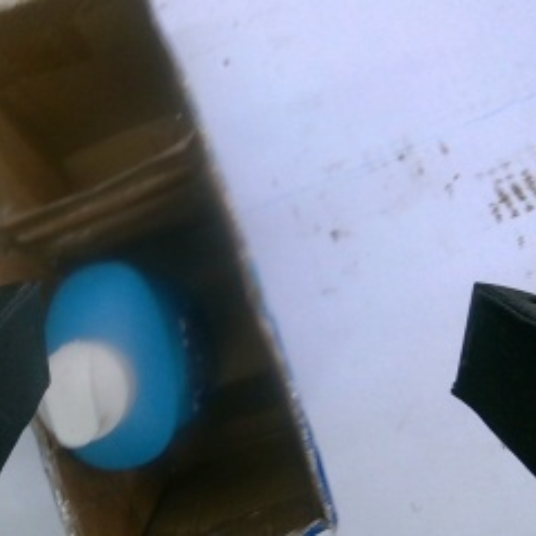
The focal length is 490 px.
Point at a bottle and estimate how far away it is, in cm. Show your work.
Pixel: (135, 345)
Edges: (117, 262), (117, 470)
Size in the image = 470 - 262 = 208 px
True size ~ 8.1 cm
Depth = focal length * true size / size in the image = 490 * 8.1 / 208 = 19.1 cm
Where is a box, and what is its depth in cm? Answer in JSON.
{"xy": [68, 123], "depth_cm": 32.2}
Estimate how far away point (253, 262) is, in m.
0.353
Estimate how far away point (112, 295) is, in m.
0.187
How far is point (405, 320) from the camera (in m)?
0.343
